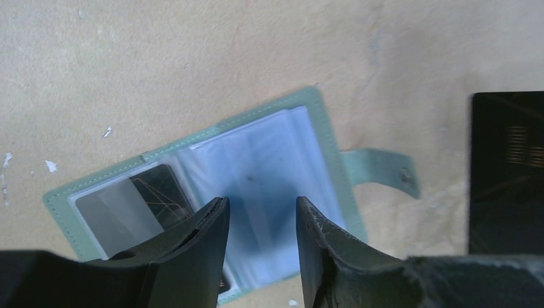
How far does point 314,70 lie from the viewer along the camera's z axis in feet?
0.49

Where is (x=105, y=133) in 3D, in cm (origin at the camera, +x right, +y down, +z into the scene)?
(-9.2, -1.3, 14.8)

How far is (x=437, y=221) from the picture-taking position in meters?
0.17

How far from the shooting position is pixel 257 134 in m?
0.15

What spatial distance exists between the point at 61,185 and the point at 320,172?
0.473 feet

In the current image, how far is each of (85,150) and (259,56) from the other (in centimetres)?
10.7

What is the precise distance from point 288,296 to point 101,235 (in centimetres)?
11.8

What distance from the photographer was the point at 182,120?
15.0 cm

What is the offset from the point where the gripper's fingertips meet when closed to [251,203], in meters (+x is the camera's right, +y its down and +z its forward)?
(-0.006, 0.001, 0.006)

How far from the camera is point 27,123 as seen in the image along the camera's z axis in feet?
0.47

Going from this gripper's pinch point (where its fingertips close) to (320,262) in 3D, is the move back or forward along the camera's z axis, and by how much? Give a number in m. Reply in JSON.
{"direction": "back", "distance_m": 0.074}

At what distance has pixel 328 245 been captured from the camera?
8.1 centimetres

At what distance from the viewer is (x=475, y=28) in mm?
151

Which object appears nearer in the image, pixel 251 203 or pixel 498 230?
pixel 498 230

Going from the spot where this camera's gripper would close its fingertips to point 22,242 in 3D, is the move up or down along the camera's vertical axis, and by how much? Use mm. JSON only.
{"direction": "down", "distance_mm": 24}

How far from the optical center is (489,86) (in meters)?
0.16

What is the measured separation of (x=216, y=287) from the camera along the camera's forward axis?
0.376 ft

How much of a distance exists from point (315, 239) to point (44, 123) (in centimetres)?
15.3

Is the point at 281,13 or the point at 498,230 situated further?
the point at 281,13

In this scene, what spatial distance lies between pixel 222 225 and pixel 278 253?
0.05 m

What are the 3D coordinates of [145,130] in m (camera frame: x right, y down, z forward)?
(-0.071, -0.014, 0.149)

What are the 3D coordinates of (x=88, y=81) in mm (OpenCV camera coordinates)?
(-98, -39, 142)

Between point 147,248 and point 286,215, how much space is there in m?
0.09

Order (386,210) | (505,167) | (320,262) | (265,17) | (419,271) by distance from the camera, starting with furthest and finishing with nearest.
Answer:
(386,210) > (265,17) > (505,167) > (320,262) > (419,271)

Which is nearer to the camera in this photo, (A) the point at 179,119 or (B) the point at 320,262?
(B) the point at 320,262

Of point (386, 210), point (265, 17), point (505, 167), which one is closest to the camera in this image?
point (505, 167)

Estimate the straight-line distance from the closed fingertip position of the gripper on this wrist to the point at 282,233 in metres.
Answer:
0.03
